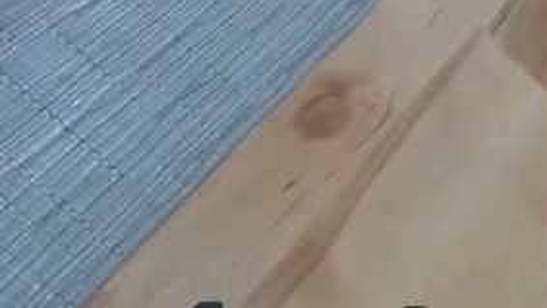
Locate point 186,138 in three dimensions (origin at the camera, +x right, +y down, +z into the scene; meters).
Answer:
(-0.030, -0.005, 0.215)

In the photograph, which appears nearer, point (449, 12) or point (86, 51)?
point (86, 51)

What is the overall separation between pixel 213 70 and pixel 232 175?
1.63 inches

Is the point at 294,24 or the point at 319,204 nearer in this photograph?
the point at 319,204

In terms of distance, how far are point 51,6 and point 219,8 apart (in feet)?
0.201

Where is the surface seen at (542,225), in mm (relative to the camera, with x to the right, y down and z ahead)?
(111, 30, 257)

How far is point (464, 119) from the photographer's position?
0.268 metres

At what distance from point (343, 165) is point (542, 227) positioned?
0.300 feet

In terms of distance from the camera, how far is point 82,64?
0.700 ft

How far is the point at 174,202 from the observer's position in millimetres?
202

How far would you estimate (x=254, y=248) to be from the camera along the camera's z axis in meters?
0.205

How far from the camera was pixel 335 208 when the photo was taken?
0.224 m

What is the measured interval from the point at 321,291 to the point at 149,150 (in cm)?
7.4

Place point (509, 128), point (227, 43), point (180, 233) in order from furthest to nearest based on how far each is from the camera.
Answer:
point (509, 128) > point (227, 43) > point (180, 233)

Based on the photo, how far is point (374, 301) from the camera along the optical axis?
21.2cm

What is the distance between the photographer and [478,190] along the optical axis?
25.2 centimetres

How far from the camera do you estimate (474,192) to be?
25.2 centimetres

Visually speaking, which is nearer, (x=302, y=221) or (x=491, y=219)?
(x=302, y=221)

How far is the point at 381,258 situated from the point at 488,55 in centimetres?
12.2

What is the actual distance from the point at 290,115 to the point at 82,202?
0.084m

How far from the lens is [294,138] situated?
231 mm

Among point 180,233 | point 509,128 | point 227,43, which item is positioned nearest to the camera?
point 180,233

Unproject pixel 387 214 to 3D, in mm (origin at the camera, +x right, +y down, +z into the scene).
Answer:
(42, 23, 231)
